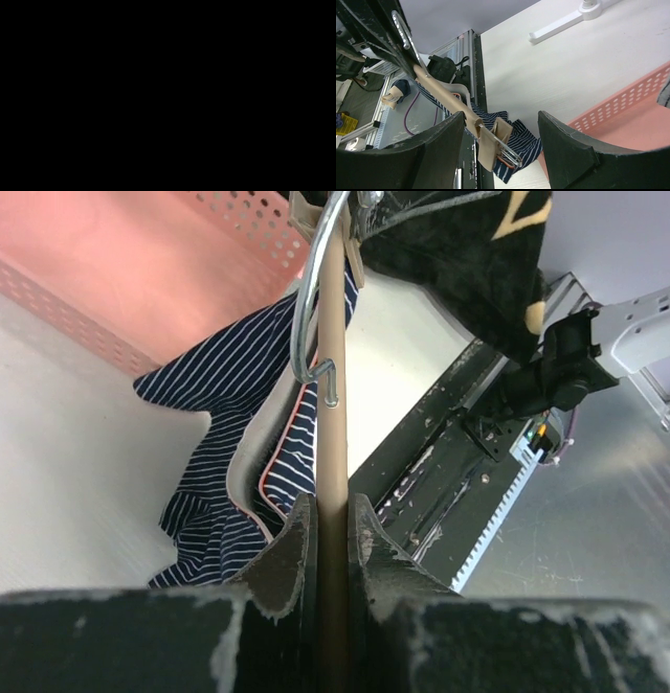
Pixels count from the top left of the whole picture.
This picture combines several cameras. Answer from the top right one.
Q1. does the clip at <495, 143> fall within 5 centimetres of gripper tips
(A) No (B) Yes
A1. (B) Yes

